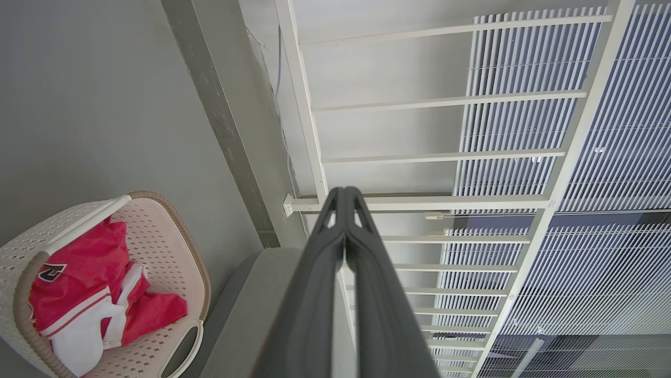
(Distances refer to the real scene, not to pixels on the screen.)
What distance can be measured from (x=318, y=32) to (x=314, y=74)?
152 mm

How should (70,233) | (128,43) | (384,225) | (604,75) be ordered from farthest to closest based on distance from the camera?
(384,225) → (604,75) → (128,43) → (70,233)

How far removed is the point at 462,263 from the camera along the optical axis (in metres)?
1.197

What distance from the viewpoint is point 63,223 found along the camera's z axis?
0.920 ft

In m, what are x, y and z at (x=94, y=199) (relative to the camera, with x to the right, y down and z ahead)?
(-0.412, 0.032, 0.424)

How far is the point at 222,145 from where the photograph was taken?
30.05 inches

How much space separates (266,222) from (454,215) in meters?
0.767

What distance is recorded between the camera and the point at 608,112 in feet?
2.701

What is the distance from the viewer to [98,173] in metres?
0.432

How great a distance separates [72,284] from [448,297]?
146.1 centimetres

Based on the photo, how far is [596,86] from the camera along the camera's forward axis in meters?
0.666

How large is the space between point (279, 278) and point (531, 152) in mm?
863

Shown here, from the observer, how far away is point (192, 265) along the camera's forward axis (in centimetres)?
48.2

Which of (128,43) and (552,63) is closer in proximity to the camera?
(128,43)

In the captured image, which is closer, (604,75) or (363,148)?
(604,75)

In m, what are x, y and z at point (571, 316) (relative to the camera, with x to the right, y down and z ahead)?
(1.334, 0.765, 1.369)

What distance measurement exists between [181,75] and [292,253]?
55.7cm

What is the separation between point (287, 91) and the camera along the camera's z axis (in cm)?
100.0

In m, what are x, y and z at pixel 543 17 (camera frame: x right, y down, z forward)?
(0.579, -0.453, 0.675)

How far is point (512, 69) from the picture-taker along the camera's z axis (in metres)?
0.749

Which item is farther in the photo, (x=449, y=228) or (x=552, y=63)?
(x=449, y=228)

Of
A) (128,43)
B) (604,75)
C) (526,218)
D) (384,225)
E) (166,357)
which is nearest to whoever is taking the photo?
(166,357)

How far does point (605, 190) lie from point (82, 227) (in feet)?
5.032
